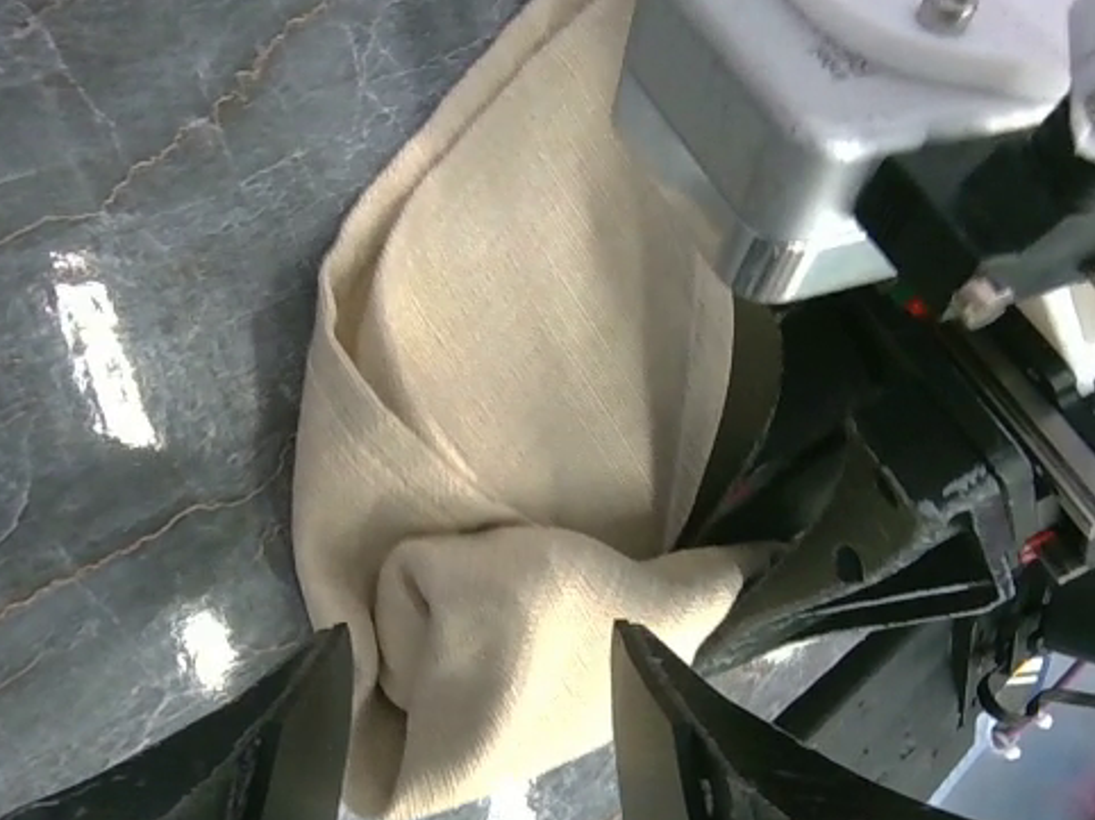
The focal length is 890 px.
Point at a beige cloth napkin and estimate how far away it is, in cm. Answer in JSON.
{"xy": [519, 373], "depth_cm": 20.0}
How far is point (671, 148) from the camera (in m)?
0.111
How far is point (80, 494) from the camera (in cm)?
14.3
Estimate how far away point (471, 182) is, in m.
0.179
